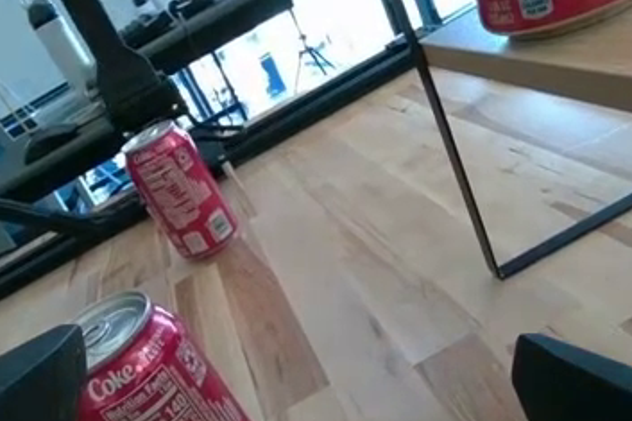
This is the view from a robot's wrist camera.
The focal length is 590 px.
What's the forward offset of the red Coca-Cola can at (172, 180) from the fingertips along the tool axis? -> Approx. 16.3 in
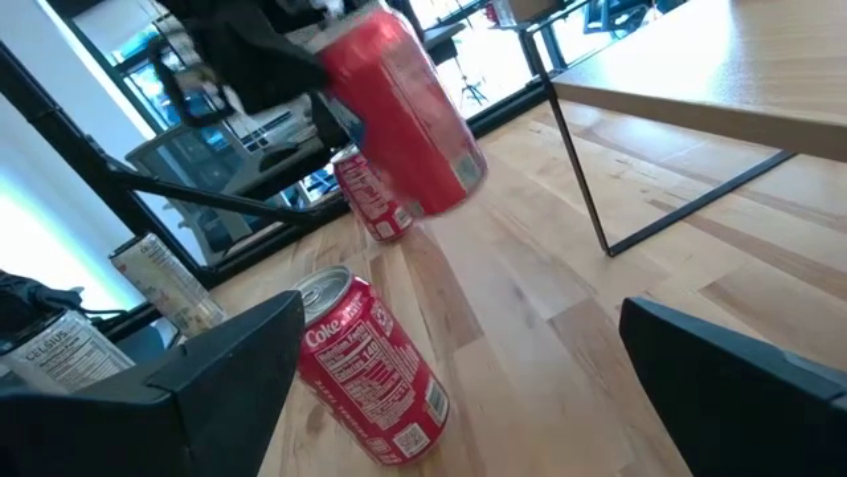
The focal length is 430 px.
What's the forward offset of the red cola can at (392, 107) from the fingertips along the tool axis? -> Approx. 5.9 in
